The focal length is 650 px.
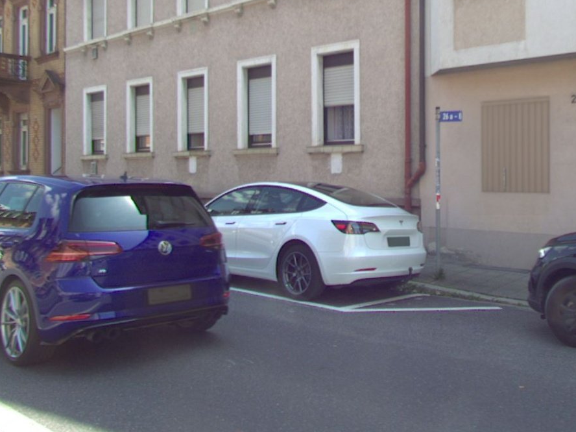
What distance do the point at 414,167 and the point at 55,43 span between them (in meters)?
14.5

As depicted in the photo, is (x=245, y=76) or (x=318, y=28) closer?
(x=318, y=28)

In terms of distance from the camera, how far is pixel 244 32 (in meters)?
14.4

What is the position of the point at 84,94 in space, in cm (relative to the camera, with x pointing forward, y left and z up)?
(1982, 606, 358)

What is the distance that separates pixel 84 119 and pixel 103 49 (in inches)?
86.9

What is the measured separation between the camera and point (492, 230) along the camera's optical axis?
1025 centimetres

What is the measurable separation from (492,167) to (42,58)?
1648 centimetres

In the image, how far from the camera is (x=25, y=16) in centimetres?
2353

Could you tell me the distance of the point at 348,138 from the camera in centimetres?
1268

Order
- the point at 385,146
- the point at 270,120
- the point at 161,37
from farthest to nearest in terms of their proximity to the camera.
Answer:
the point at 161,37 → the point at 270,120 → the point at 385,146

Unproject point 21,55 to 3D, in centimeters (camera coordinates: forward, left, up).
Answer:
(2364, 944, 562)

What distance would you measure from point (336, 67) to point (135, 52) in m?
7.29

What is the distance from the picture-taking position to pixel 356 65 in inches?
477

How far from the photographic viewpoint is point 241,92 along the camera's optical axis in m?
14.6

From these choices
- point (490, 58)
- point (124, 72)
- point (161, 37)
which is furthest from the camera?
point (124, 72)

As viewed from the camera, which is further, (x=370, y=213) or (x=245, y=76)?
(x=245, y=76)

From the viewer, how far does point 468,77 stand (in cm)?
1041

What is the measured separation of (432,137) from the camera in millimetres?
11002

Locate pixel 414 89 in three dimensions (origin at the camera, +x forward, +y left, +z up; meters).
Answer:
(11.21, -2.25, 2.17)

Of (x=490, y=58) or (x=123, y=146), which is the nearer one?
(x=490, y=58)

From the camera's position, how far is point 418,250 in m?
8.01

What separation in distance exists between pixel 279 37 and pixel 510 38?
18.7ft

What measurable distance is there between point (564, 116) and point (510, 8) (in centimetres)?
178
